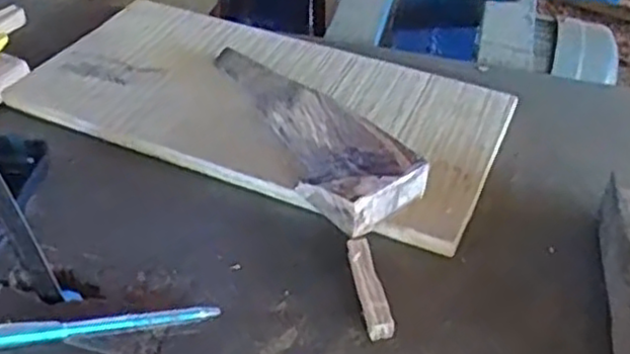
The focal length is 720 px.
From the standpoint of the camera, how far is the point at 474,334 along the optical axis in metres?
0.394

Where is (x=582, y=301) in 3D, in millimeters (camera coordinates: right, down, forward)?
(152, 71, 407)

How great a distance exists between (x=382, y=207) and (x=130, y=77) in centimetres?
23.8

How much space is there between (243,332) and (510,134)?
253mm

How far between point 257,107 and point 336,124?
0.211ft

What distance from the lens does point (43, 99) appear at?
0.530 metres

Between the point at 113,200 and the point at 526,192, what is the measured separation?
0.892ft

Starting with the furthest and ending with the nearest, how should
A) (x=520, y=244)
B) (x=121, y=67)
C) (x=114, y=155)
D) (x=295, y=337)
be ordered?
(x=121, y=67), (x=114, y=155), (x=520, y=244), (x=295, y=337)

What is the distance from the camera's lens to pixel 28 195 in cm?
43.8

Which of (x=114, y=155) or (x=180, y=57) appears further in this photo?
(x=180, y=57)

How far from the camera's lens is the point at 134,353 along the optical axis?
378mm

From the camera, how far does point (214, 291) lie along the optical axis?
408mm

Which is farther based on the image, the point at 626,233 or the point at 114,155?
the point at 114,155

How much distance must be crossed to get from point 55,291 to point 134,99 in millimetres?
177

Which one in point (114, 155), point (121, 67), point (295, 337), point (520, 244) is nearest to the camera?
point (295, 337)

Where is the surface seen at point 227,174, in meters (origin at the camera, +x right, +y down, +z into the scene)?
(-0.057, -0.002, 0.468)

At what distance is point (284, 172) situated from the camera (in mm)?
487

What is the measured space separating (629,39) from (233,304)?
1.882m

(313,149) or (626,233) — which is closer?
(626,233)

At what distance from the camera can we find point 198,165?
475 millimetres

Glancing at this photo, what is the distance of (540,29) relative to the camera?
1015 millimetres

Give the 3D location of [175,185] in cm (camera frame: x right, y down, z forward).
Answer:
(-9.2, 0.6, 47.4)

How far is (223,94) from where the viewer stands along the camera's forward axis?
52.2 centimetres
